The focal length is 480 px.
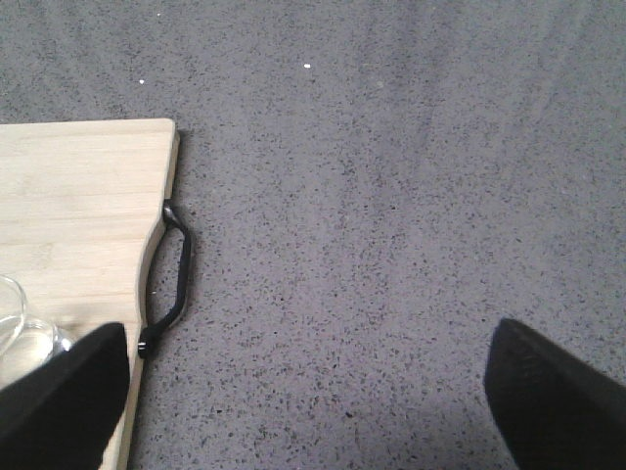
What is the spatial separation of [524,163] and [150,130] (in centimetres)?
29.3

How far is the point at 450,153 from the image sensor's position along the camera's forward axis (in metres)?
0.383

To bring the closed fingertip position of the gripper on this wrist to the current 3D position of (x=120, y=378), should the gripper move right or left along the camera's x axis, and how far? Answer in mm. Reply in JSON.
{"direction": "left", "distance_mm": 45}

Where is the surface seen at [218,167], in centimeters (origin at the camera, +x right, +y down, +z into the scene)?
(-7.7, -4.4, 37.4)

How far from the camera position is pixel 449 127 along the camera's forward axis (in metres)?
0.401

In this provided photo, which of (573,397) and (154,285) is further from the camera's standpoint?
(154,285)

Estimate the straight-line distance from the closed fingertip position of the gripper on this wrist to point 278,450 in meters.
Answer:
0.164

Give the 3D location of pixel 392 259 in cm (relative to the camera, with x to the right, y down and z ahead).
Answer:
(5.1, 2.4, 32.5)

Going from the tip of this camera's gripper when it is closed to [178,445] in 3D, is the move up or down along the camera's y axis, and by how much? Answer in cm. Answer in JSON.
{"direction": "down", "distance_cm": 8.4}

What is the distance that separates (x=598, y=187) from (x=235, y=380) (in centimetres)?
29.5

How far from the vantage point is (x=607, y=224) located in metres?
0.342

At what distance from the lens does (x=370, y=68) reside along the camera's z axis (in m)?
0.448

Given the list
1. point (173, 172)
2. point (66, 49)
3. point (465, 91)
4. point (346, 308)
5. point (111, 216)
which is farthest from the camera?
point (66, 49)

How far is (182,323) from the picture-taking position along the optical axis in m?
0.296

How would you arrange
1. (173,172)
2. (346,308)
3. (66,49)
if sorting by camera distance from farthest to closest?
(66,49)
(173,172)
(346,308)

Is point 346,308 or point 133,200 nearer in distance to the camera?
point 346,308

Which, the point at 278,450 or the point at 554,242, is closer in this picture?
the point at 278,450

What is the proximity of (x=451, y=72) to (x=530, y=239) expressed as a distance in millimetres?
186

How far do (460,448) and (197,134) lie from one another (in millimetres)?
296

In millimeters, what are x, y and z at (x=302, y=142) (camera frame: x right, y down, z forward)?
(-12, -67, 391)

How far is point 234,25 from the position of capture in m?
0.488

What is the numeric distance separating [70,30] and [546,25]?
0.476 m

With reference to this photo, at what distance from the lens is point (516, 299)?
30.8 centimetres

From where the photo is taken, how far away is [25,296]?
0.954 ft

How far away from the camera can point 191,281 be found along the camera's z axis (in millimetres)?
314

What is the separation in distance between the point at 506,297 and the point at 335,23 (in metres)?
0.327

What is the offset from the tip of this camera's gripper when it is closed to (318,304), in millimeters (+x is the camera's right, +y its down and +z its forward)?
(0, 19, 188)
